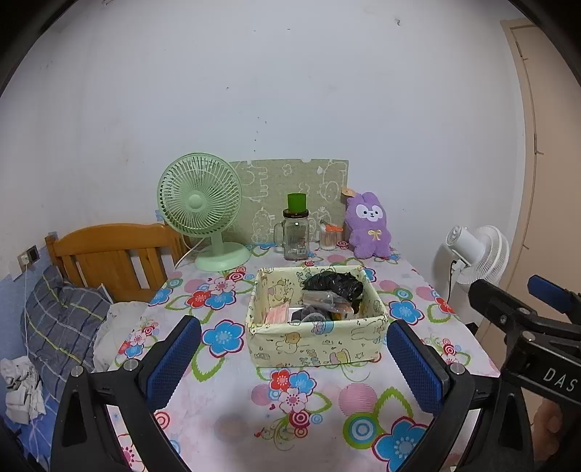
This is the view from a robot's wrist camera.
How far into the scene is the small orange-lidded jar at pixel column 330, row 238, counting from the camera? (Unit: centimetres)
About 70.0 cm.
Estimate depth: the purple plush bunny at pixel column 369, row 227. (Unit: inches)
About 25.4 in.
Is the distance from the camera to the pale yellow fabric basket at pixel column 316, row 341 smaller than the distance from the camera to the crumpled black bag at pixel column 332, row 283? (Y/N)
Y.
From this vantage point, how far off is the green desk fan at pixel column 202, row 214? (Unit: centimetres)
About 49.6 cm.
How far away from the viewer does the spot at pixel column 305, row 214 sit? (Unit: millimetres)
About 612 mm.
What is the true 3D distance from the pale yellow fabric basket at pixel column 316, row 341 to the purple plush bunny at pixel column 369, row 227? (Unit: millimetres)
About 454 mm.
